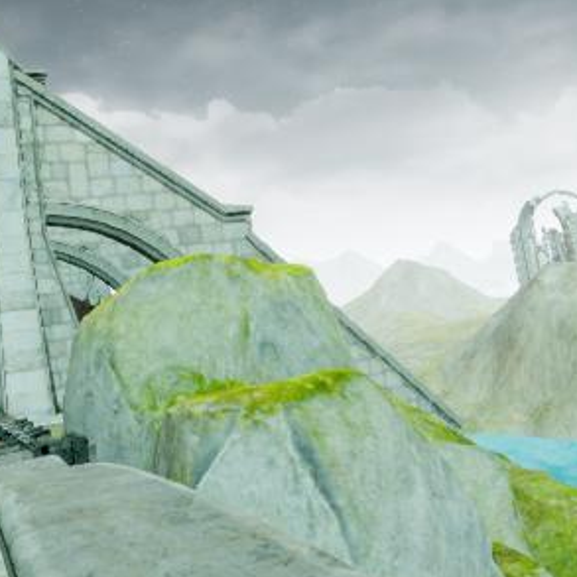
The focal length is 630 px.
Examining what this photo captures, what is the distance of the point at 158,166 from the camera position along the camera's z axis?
12843mm

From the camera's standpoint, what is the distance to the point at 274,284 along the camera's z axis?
7410 mm

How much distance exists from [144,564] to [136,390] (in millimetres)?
5012

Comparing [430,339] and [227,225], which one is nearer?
[227,225]

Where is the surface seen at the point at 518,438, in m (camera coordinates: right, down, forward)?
(12.14, 7.76, 36.66)

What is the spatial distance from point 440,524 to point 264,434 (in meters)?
2.03

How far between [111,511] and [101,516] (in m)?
0.07

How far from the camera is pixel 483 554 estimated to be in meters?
6.94

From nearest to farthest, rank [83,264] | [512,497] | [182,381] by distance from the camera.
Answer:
[182,381]
[512,497]
[83,264]

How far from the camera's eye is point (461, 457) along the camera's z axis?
12482mm

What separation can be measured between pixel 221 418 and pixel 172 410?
656mm

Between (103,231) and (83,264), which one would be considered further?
(83,264)

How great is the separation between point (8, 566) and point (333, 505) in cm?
335

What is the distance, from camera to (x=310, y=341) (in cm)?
737

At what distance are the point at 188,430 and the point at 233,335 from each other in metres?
1.56

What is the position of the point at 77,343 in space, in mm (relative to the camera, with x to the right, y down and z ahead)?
(-2665, 660, 7774)

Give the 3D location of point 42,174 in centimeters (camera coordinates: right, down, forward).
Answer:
(-487, -227, 1178)

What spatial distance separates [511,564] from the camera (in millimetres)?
8102

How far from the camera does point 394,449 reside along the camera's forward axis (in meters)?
6.08

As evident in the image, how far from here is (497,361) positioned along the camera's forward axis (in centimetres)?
4062

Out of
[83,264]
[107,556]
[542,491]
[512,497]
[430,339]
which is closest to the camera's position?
[107,556]

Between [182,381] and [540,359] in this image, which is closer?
[182,381]

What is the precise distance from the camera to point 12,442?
8078 millimetres
